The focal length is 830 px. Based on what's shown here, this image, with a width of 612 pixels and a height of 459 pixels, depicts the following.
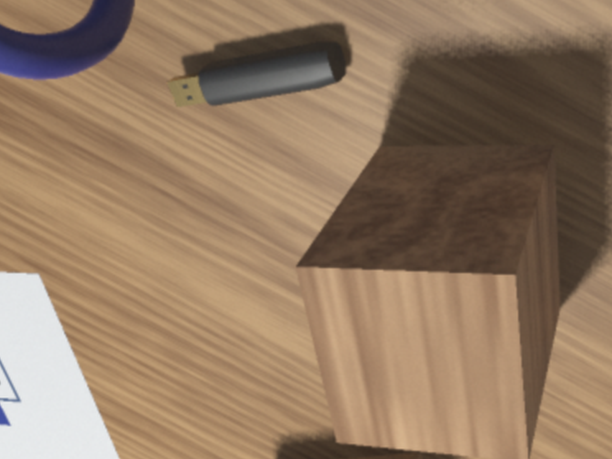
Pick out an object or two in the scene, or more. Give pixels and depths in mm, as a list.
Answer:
- block [438, 300]: 188 mm
- plug [262, 74]: 240 mm

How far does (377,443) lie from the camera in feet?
0.720

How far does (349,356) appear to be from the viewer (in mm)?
207

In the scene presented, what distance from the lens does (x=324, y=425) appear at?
324 mm

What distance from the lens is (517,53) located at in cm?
22.2

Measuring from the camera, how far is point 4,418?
1.303 ft

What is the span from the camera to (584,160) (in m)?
0.230

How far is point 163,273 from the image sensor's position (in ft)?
1.027
